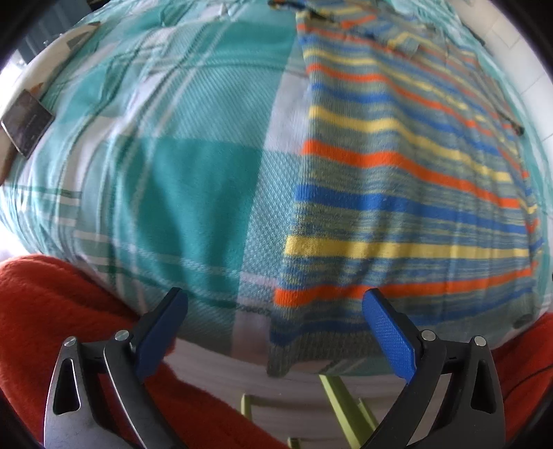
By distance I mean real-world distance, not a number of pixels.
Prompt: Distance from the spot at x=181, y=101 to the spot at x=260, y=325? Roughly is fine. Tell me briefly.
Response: Looks like 160 millimetres.

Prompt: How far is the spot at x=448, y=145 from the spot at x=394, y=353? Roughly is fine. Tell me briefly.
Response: That's roughly 163 millimetres.

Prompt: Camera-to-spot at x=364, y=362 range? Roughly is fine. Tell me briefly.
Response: Looks like 120 millimetres.

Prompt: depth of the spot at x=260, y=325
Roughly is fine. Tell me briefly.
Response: Roughly 121 millimetres.

